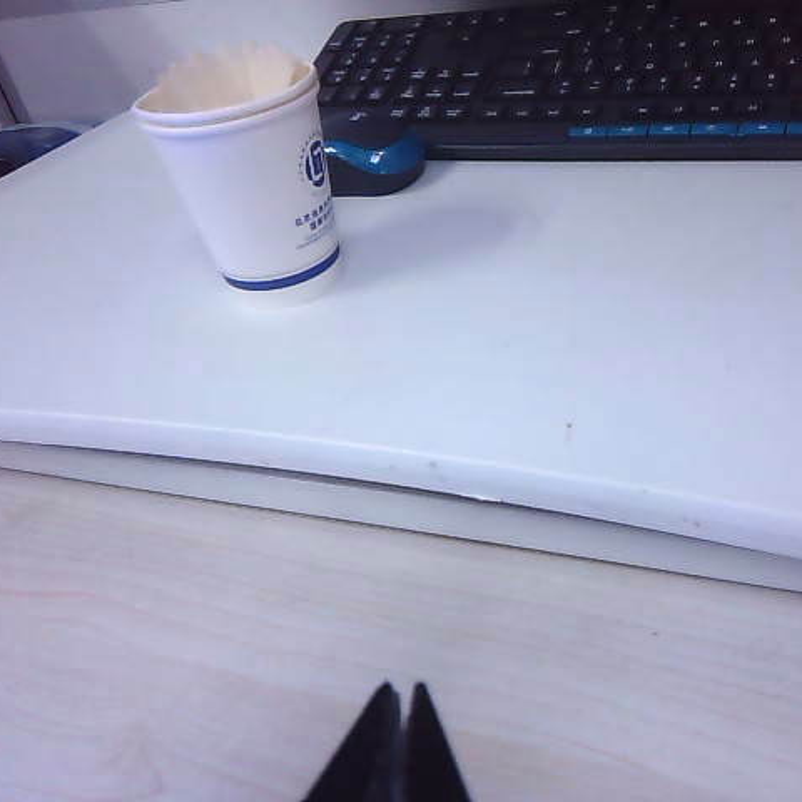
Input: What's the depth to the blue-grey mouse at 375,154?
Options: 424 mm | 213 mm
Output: 424 mm
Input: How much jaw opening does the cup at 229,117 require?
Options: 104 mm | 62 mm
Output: 62 mm
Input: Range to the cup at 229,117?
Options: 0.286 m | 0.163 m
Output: 0.286 m
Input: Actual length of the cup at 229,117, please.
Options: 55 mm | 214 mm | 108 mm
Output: 108 mm
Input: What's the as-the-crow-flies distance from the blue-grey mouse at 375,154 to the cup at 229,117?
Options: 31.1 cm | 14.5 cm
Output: 14.5 cm
